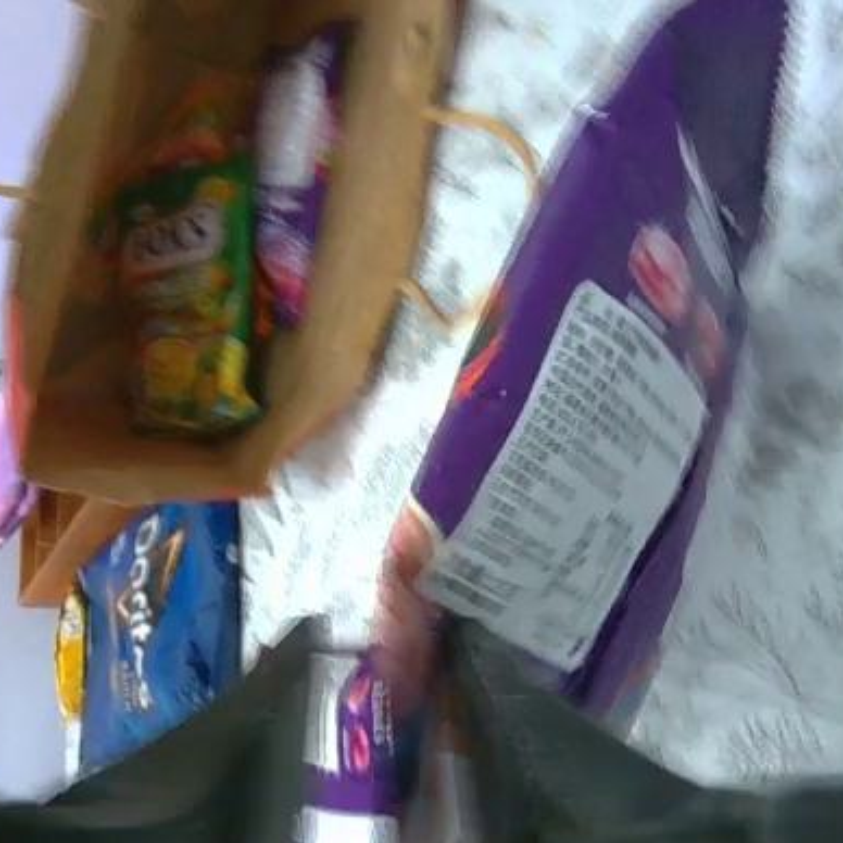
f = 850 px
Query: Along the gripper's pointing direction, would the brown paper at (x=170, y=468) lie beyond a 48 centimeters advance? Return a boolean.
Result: false
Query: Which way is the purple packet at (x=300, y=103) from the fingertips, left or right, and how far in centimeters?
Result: left: 5.0 centimeters
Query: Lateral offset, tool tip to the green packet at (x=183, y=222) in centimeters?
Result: left: 12.6 centimeters
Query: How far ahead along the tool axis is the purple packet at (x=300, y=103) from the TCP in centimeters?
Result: about 38.5 centimeters
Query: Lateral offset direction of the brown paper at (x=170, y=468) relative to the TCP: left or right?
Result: left
